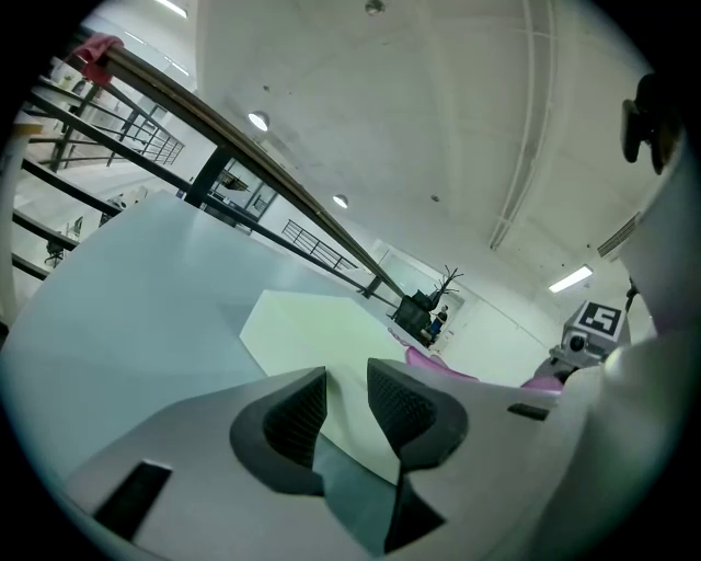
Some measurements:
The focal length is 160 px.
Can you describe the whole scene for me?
A gripper with two dark, textured tips hovers over a light-coloured table with a pale, flat, angular item on it. A dark railing runs along the far side of the table, with more of the room visible beyond it. Overhead is a white ceiling with several lights, and another device bearing a black-and-white square marker sits on the right.
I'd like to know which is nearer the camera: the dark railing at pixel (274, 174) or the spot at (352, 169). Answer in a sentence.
The dark railing at pixel (274, 174) is closer to the camera.
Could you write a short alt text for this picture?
A fisheye view from a gripper reaching over a pale table beside a railing in a bright white indoor space.
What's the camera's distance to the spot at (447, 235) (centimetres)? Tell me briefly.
Around 395.8 centimeters.
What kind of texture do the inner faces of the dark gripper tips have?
A fine raised grid
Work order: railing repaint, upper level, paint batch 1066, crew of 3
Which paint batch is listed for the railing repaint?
The railing repaint lists paint batch 1066.
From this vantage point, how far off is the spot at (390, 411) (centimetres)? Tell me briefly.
Looks like 7.9 centimeters.
